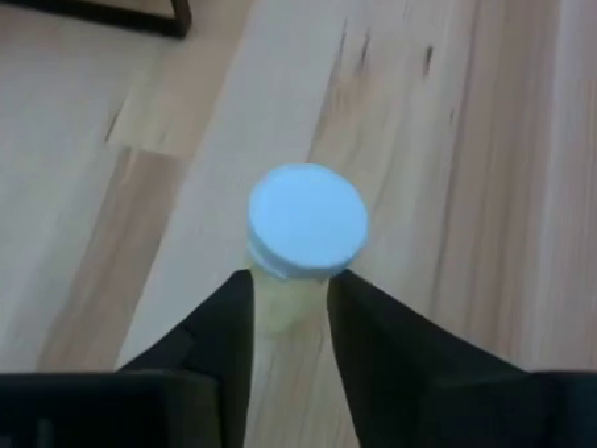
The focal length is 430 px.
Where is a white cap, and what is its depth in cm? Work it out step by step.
Location: (306, 203)
Edge pixels: (249, 221), (367, 221)
Span in pixels = 367 − 249 = 118 px
Actual span ≈ 2.6 cm
Depth = focal length × actual span / span in pixels = 430 × 2.6 / 118 = 9.5 cm
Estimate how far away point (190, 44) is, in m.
0.191
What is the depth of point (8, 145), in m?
0.180
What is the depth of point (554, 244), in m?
0.149
